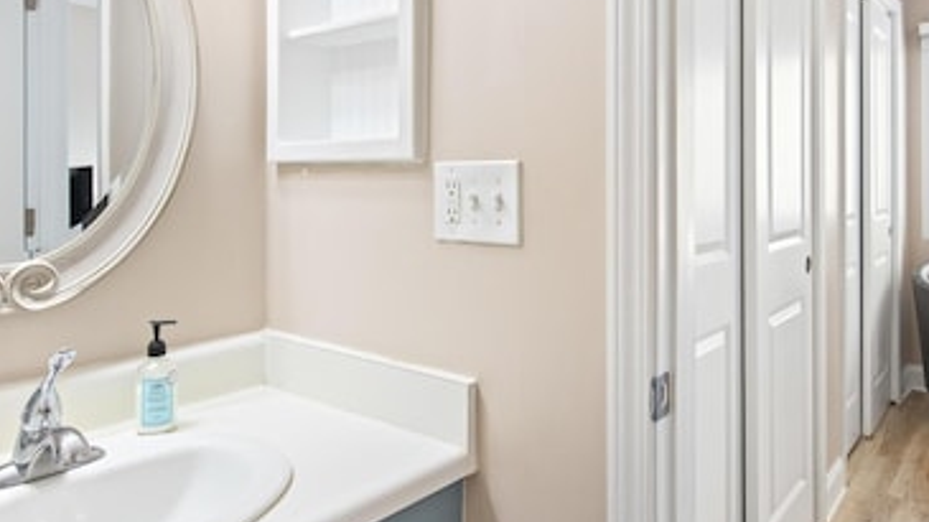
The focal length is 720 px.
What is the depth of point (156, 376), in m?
1.26
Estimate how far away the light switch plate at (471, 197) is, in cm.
118.8
